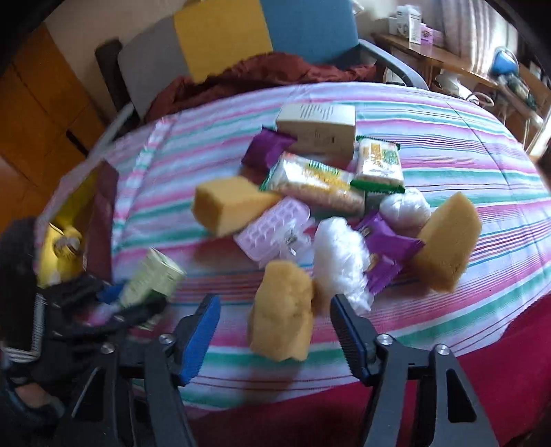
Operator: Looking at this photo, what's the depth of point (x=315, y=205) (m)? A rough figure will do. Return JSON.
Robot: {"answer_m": 0.21}
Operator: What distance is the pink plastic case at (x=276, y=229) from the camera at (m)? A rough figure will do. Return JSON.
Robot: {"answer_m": 0.17}
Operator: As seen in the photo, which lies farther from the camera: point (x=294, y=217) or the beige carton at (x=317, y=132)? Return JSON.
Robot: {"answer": "beige carton at (x=317, y=132)"}
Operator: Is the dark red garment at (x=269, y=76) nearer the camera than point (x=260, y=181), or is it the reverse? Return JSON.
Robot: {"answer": "point (x=260, y=181)"}
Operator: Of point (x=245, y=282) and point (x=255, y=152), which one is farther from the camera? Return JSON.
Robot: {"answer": "point (x=255, y=152)"}
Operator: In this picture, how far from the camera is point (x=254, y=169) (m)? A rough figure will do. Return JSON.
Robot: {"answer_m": 0.27}
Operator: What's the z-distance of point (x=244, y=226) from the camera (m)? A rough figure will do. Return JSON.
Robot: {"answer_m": 0.19}
